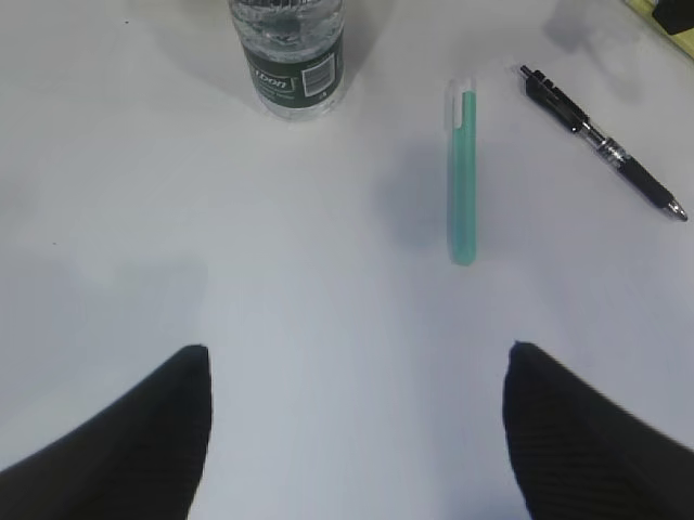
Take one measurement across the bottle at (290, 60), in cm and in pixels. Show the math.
Physical size ~ 5.4 cm
Edges: (247, 60), (342, 60)
Size in pixels = 342 - 247 = 95 px
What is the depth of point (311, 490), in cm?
31.8
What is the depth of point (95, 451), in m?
0.077
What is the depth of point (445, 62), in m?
0.375
